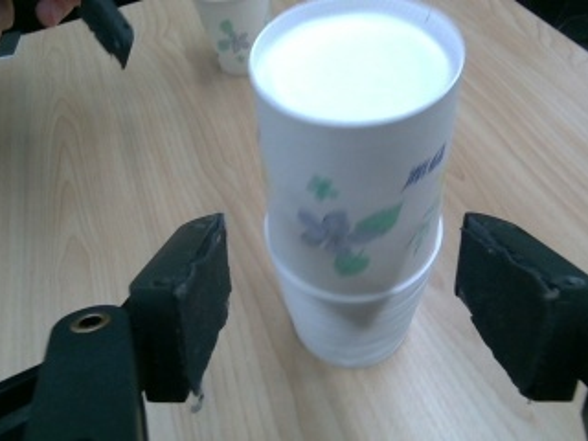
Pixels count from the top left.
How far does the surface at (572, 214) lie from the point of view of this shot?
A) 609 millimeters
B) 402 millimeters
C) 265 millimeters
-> C
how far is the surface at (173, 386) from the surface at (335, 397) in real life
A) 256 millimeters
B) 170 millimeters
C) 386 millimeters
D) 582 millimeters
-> B
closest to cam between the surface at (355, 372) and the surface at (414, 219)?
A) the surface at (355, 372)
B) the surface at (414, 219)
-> B
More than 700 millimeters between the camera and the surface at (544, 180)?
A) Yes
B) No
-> B
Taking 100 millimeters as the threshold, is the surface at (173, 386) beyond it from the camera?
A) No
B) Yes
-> A
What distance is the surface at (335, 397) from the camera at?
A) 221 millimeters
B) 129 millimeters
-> A
